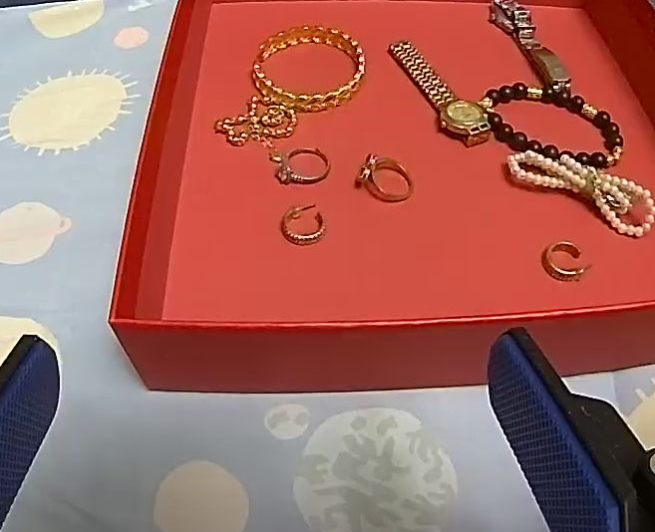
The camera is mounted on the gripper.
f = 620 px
[INFO] the gold watch at (448, 99) depth estimate (meters): 0.289
[INFO] the shallow red box at (433, 343) range from camera (meters): 0.178
[INFO] the point at (518, 526) camera depth (meters): 0.185
[INFO] the silver watch at (532, 39) depth from viewpoint (meters): 0.317
[INFO] the point at (184, 427) to the point at (589, 523) depth separation (meters): 0.128
